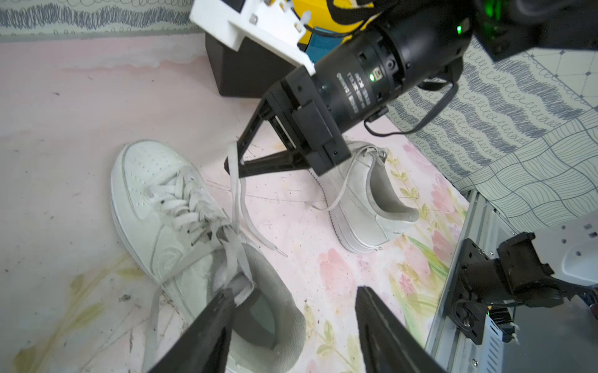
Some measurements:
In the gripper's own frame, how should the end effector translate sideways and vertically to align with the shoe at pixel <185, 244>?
It's 9.7 cm left and 4.2 cm down.
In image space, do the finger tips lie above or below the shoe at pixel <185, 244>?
The finger tips appear below the shoe at pixel <185, 244> in the shot.
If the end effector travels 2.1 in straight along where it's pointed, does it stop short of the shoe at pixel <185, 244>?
Yes.
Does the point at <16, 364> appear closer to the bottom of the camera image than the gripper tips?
Yes.
